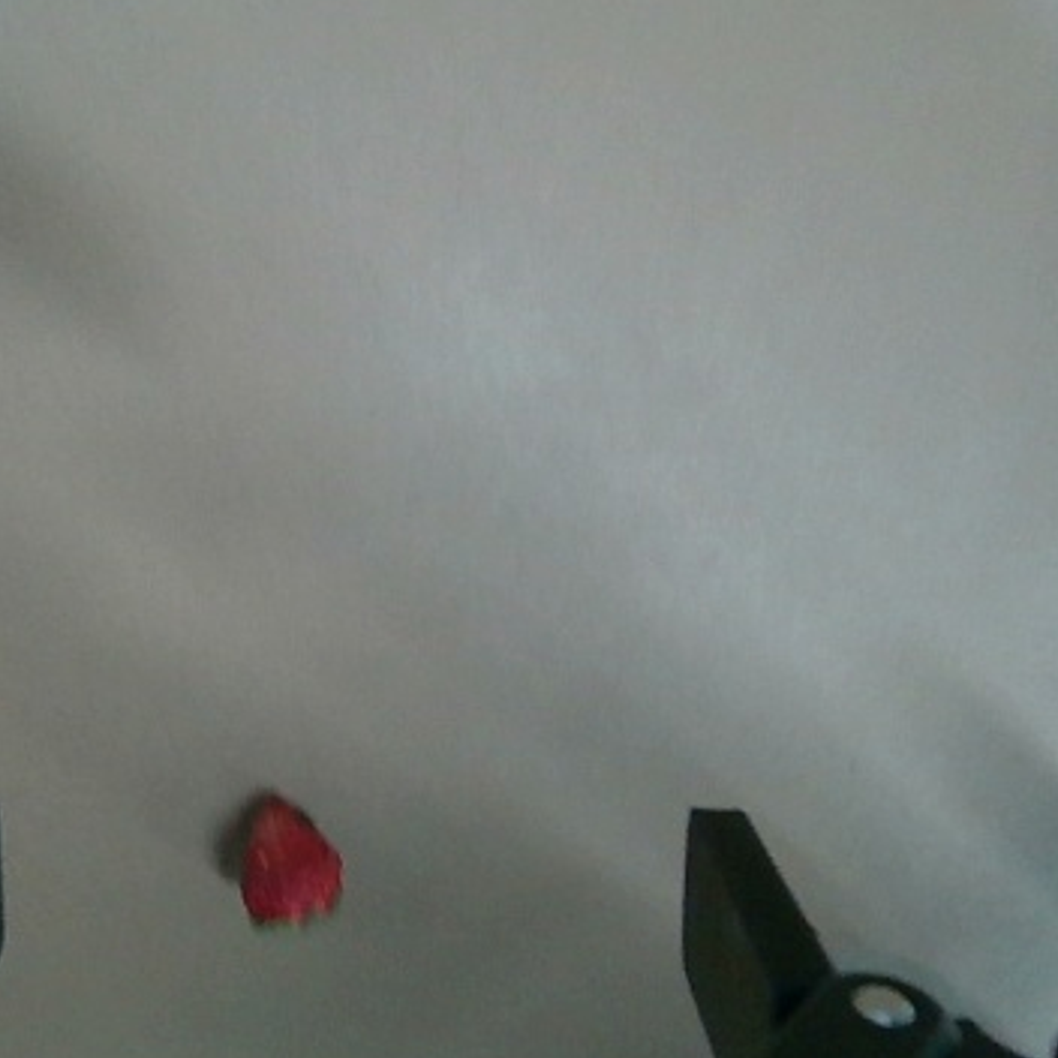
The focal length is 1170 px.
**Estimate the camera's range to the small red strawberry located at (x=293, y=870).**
35.5 centimetres

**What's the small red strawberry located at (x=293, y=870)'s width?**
3.1 centimetres

